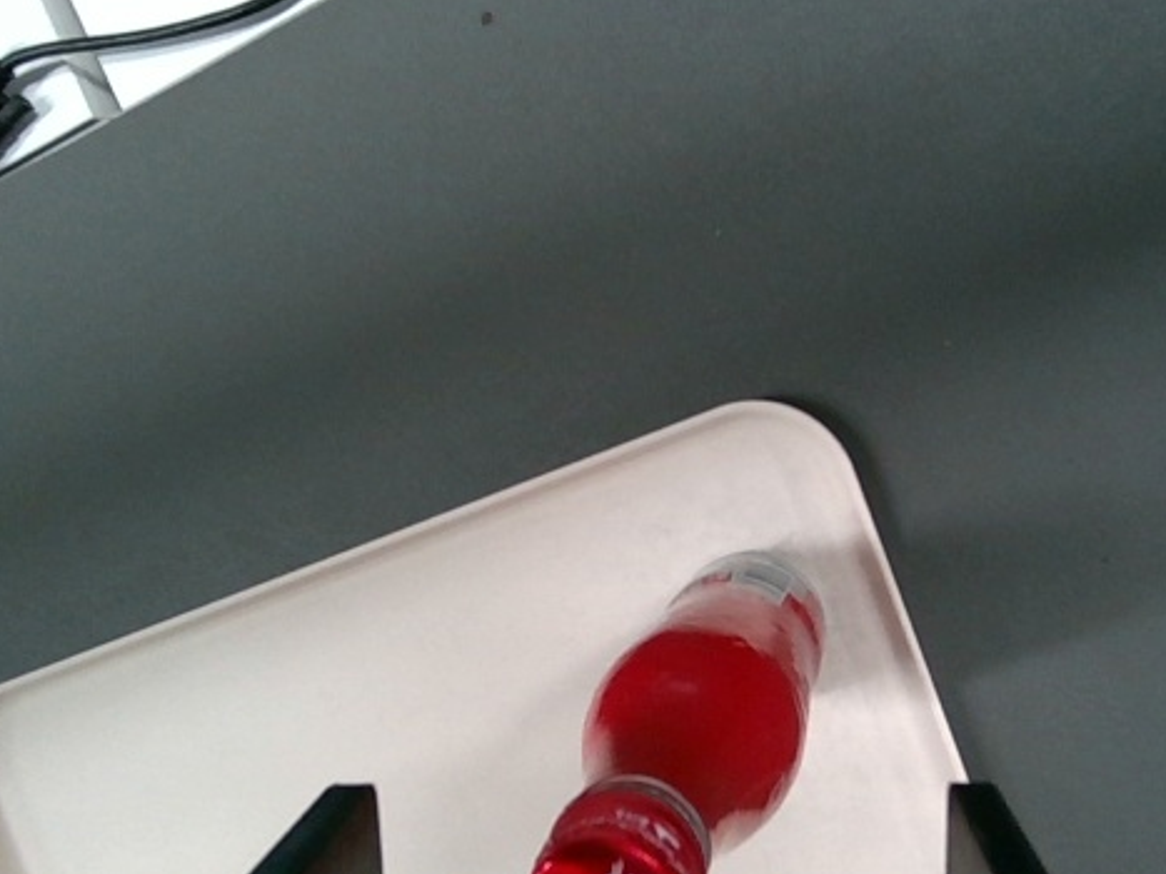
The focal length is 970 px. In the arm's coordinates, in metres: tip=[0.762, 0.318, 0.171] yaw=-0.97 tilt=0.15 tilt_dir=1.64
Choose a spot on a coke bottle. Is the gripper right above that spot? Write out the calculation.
Coke bottle: pixel (702, 757)
Going straight down, the gripper lands at: (701, 707)
Offset right in the picture: about 0.001 m
Offset up in the picture: about -0.008 m
Picture right, in the arm's axes = (cos(yaw), sin(yaw)) = (cos(-0.97), sin(-0.97)) = (0.565, -0.825)
Picture up, in the arm's axes = (-sin(yaw), cos(yaw)) = (0.825, 0.565)
Move = offset right * picture right + offset up * picture up = 0.001 * (0.565, -0.825) + (-0.008) * (0.825, 0.565) = (-0.006, -0.005) m
Goal = tip + move = (0.762, 0.318) + (-0.006, -0.005) = (0.756, 0.313) m
Length of the move = sqrt((-0.006)^2 + (-0.005)^2) = 0.008 m
Lined up (within 0.02 m)? 0.008 < 0.02, so yes
